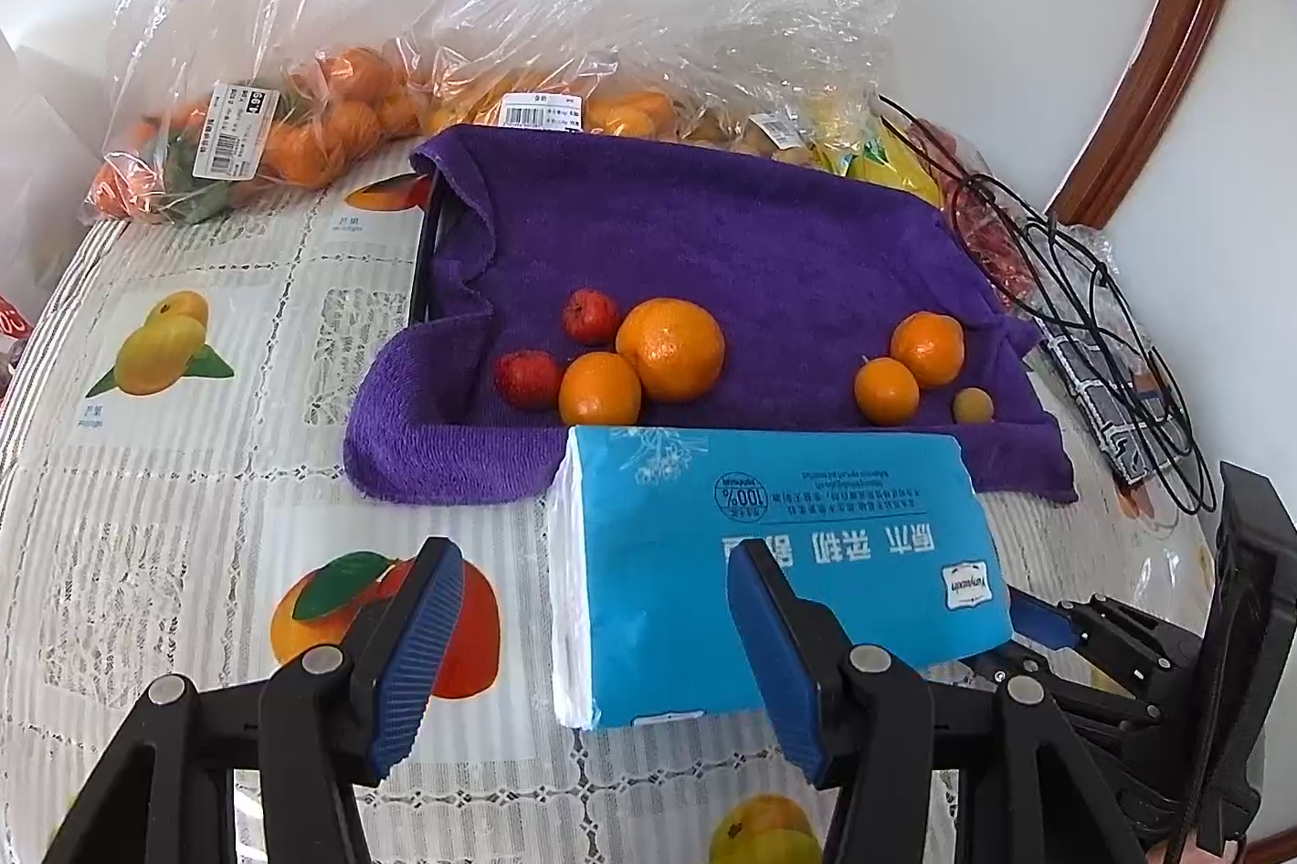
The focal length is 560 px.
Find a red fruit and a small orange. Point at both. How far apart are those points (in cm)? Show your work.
Red fruit: pixel (525, 376), depth ≈ 21.3 cm
Small orange: pixel (602, 388), depth ≈ 20.6 cm
Offset in the image plane ≈ 2.9 cm
Depth offset = 21.3 - 20.6 = 0.7 cm
Total distance = sqrt(offset in the image plane^2 + depth offset^2) = sqrt(2.9^2 + 0.7^2) = 3.0 cm
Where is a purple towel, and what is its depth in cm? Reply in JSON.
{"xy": [805, 265], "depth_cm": 32.3}
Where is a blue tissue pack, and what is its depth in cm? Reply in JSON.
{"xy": [876, 529], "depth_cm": 15.8}
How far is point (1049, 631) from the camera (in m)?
0.177
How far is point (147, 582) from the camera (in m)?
0.158
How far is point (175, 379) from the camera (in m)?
0.207
